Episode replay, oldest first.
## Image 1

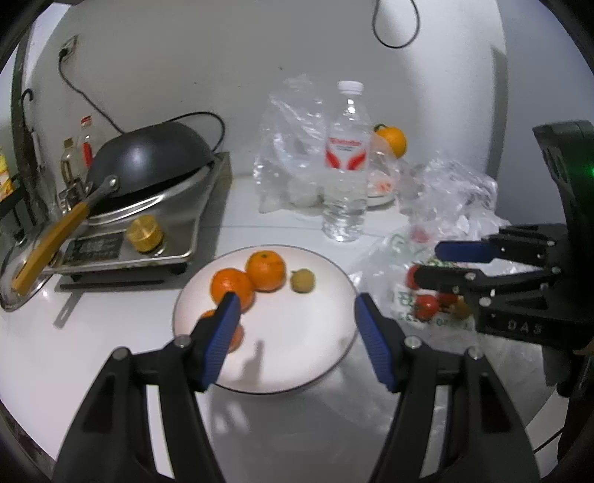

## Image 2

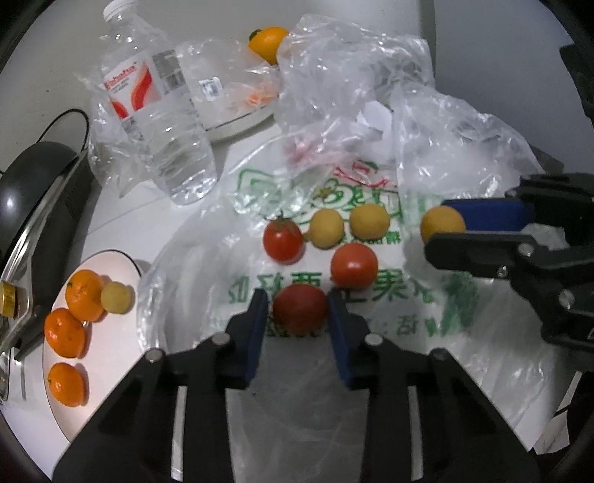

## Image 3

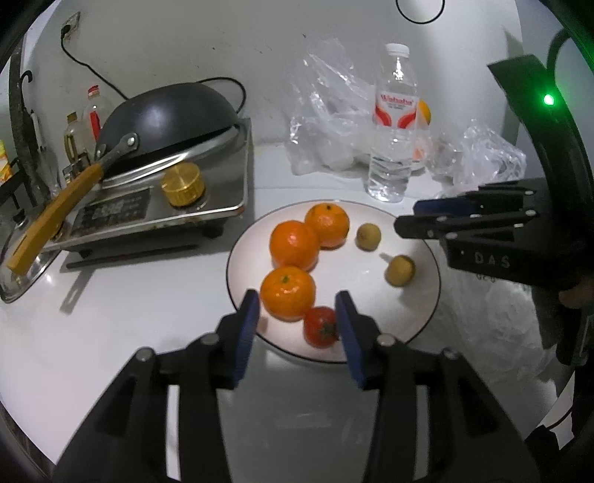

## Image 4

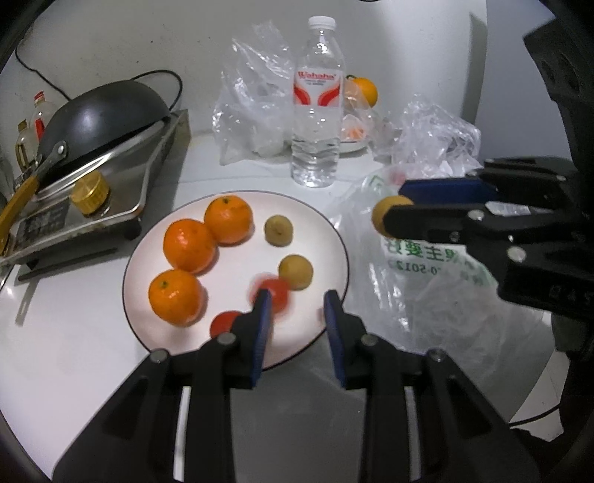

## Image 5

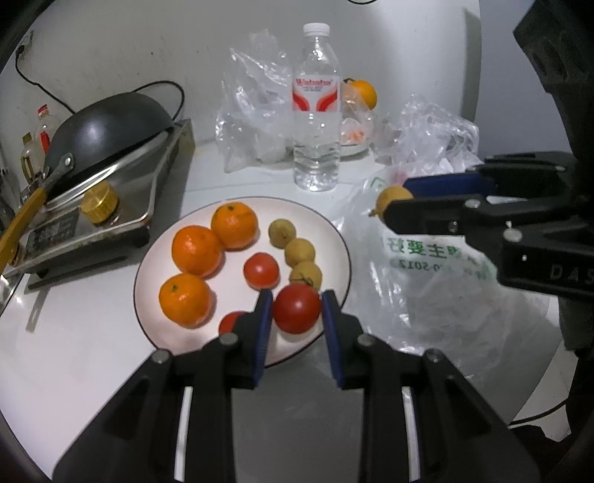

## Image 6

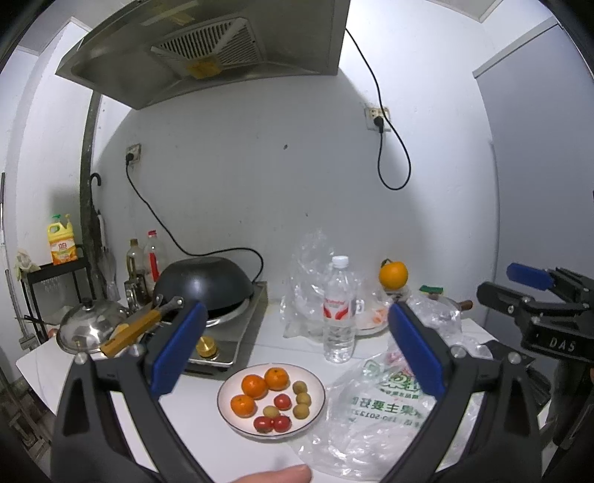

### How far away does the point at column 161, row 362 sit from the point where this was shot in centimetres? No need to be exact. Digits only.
6

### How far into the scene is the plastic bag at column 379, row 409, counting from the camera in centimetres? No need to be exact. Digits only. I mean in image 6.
28

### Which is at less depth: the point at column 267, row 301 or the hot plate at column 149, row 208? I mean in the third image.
point at column 267, row 301

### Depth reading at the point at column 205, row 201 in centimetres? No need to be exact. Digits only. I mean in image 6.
77

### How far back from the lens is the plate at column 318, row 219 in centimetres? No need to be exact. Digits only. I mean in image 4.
20

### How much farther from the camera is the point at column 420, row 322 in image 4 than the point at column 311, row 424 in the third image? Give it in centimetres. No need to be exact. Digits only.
4

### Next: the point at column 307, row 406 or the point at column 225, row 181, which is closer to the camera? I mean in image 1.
point at column 307, row 406

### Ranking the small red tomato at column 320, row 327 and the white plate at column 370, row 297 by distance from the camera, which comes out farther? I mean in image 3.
white plate

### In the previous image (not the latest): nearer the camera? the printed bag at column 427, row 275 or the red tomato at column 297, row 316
red tomato

